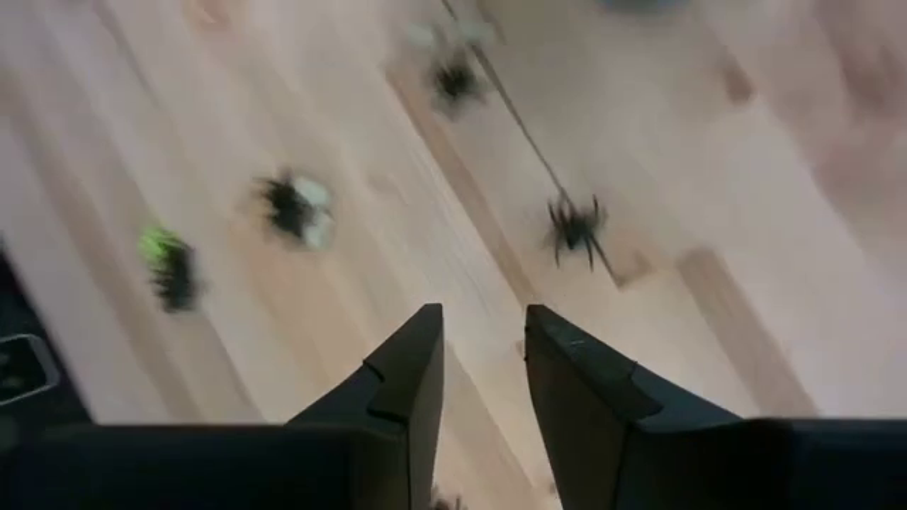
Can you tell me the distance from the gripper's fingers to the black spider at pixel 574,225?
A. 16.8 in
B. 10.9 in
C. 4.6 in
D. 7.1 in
C.
